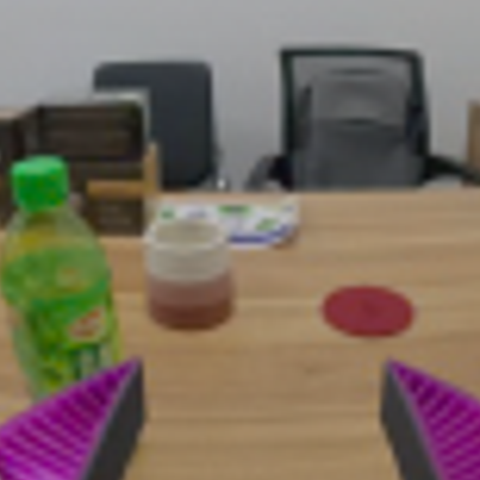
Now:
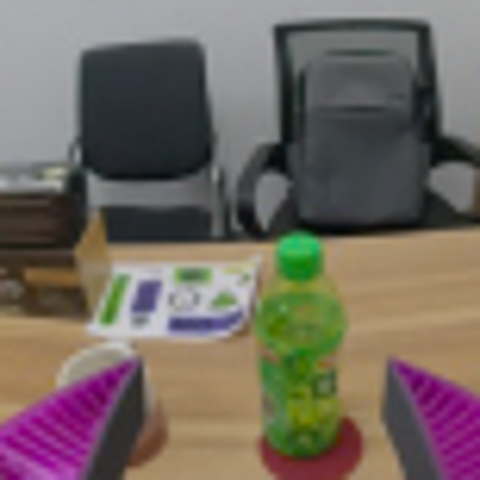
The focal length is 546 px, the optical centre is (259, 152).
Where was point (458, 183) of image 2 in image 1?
hidden
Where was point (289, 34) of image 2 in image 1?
[294, 57]
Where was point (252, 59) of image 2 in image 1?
[254, 86]
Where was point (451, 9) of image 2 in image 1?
[437, 48]
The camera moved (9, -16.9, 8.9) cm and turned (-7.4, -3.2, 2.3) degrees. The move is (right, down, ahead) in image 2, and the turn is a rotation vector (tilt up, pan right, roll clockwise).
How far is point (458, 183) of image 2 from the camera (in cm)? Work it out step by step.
Match in image 1: hidden, so can't triangulate
Depth by eye ≈ 194.2 cm
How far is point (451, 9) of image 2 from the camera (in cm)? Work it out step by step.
Match in image 1: (437, 48)
Lens distortion: too large to triangulate
Depth by eye ≈ 169.4 cm
